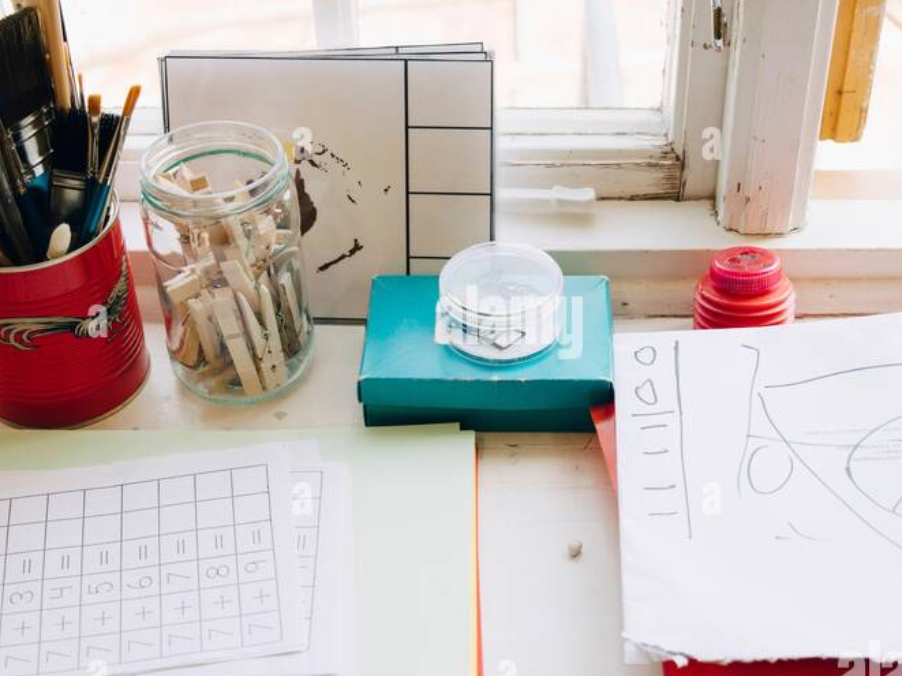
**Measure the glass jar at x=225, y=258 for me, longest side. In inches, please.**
7.6 inches

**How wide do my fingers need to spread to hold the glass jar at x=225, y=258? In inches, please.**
3.8 inches

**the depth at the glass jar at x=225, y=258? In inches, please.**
42.1 inches

